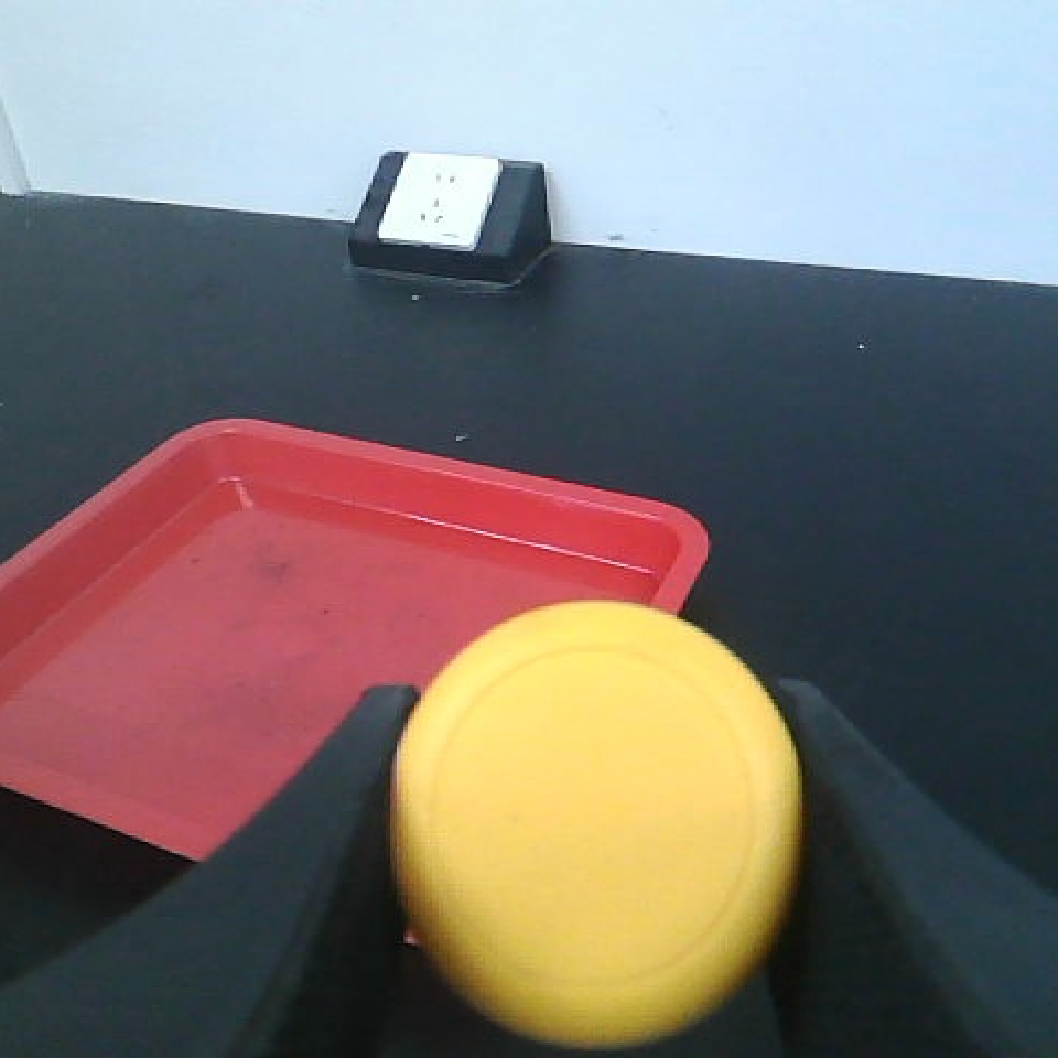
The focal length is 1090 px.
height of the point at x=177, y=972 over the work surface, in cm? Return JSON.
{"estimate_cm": 30.6}
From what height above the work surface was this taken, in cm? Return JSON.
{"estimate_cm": 37.0}
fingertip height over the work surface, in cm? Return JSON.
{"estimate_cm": 27.5}
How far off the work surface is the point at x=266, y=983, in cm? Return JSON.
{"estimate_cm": 30.7}
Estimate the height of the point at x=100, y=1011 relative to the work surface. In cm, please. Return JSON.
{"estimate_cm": 30.7}
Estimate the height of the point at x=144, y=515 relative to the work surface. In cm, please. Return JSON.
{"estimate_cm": 1.5}
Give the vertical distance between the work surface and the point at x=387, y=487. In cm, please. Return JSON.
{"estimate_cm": 1.9}
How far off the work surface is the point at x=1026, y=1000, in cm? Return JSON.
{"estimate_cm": 30.5}
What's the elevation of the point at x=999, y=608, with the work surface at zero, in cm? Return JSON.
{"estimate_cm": 0.0}
